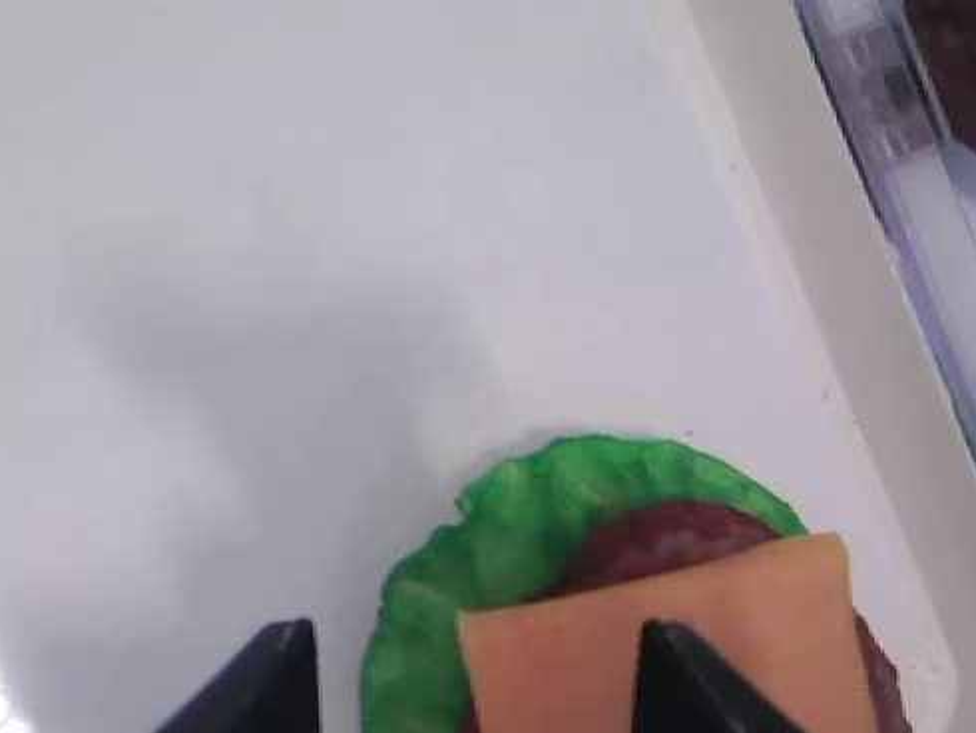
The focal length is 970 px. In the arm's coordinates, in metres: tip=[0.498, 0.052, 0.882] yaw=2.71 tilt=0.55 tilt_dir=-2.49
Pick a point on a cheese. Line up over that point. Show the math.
Cheese: at (552, 666)
Spot straight below the gripper: (364, 614)
Error right in the picture ≈ 0.024 m
Error up in the picture ≈ -0.007 m
Picture right, in the arm's axes = (cos(yaw), sin(yaw)) = (cos(2.71), sin(2.71)) = (-0.908, 0.418)
Picture up, in the arm's axes = (-sin(yaw), cos(yaw)) = (-0.418, -0.908)
Move = error right * picture right + error up * picture up = 0.024 * (-0.908, 0.418) + (-0.007) * (-0.418, -0.908) = (-0.019, 0.016) m
Target = tip + move = (0.498, 0.052) + (-0.019, 0.016) = (0.479, 0.068) m
Distance to move = sqrt((-0.019)^2 + 0.016^2) = 0.025 m
Lined up before the move (within 0.02 m)? 0.025 >= 0.02, so no
